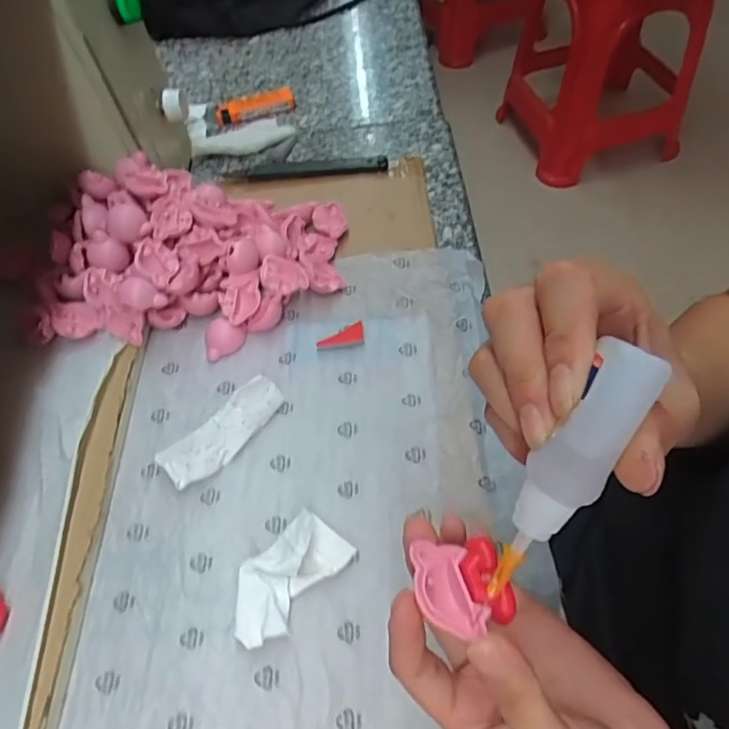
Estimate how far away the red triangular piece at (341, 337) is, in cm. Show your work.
Endpoints: (317, 349), (363, 328)
True size: about 3.6 cm
Size in pixels = sqrt((363 - 317)^2 + (349 - 328)^2) = 51 px
Focal length: about 550 px
Distance = focal length * true size / size in pixels = 550 * 3.6 / 51 = 38.8 cm
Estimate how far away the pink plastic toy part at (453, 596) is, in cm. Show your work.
Endpoints: (426, 540), (468, 641)
True size: about 3.9 cm
Size in pixels = sqrt((468 - 426)^2 + (641 - 540)^2) = 109 px
Distance = focal length * true size / size in pixels = 550 * 3.9 / 109 = 19.7 cm
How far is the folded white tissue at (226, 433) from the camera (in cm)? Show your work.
Endpoints: (168, 477), (278, 388)
True size: about 8.9 cm
Size in pixels = sqrt((278 - 168)^2 + (477 - 388)^2) = 141 px
Distance = focal length * true size / size in pixels = 550 * 8.9 / 141 = 34.7 cm
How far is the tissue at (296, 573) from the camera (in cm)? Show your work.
Endpoints: (330, 527), (234, 636)
True size: about 7.6 cm
Size in pixels = sqrt((330 - 234)^2 + (636 - 527)^2) = 145 px
Distance = focal length * true size / size in pixels = 550 * 7.6 / 145 = 28.8 cm
